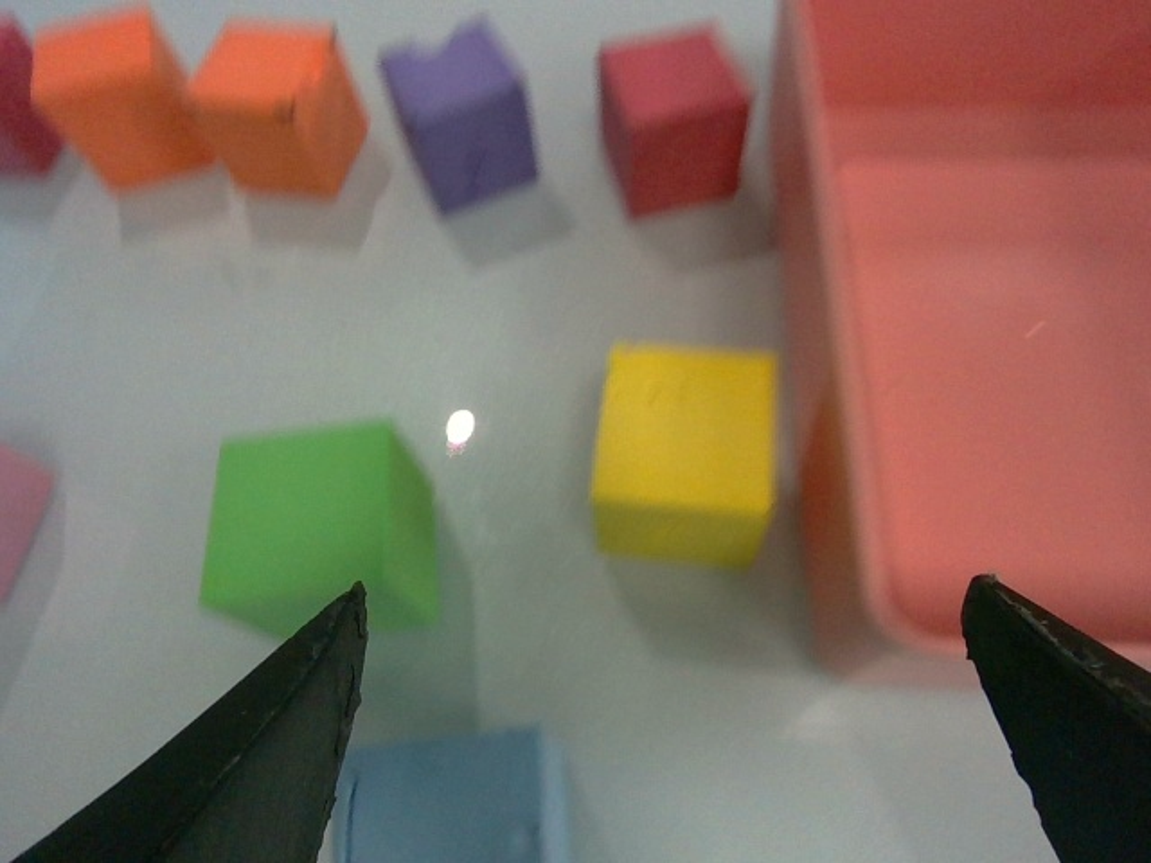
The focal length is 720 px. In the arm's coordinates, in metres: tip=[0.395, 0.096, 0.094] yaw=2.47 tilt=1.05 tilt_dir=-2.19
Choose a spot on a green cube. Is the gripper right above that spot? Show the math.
Green cube: pixel (321, 522)
Going straight down, the gripper lands at: (640, 756)
Gap right in the image ≈ -0.104 m
Gap up in the image ≈ 0.065 m
Image right, in the arm's axes = (cos(yaw), sin(yaw)) = (cos(2.47), sin(2.47)) = (-0.783, 0.622)
Image up, in the arm's axes = (-sin(yaw), cos(yaw)) = (-0.622, -0.783)
Move = gap right · image right + gap up · image up = -0.104 · (-0.783, 0.622) + 0.065 · (-0.622, -0.783) = (0.041, -0.116) m
New position = tip + move = (0.395, 0.096) + (0.041, -0.116) = (0.436, -0.020) m
Length of the move = √(0.041² + (-0.116)²) = 0.123 m
Lined up (within 0.02 m)? 0.123 ≥ 0.02, so no
